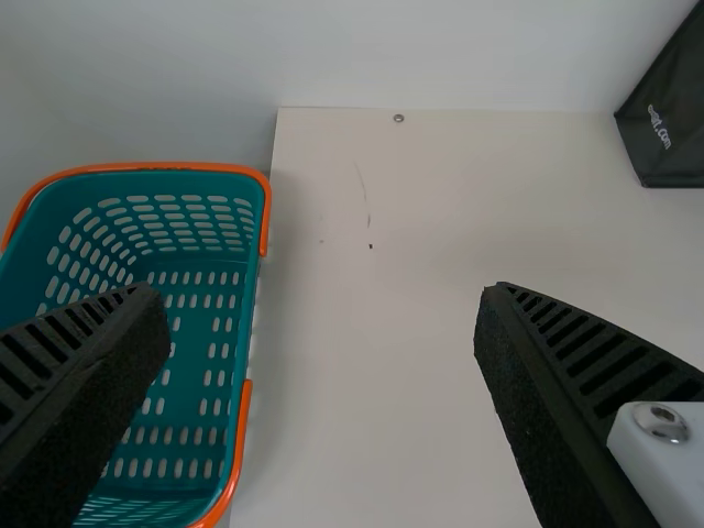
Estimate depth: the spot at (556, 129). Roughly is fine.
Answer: Looks like 23 in.
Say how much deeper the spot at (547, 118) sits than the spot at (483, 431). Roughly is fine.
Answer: Something like 8 in.
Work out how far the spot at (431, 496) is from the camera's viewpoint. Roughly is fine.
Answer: It's about 15 in away.
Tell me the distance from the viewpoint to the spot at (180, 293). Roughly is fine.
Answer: Somewhere near 24 in.
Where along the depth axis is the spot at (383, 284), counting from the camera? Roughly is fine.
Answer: Somewhere near 19 in.
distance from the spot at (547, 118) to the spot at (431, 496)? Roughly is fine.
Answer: I get 20 in.
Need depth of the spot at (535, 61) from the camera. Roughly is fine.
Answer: The spot at (535, 61) sits about 21 in away.
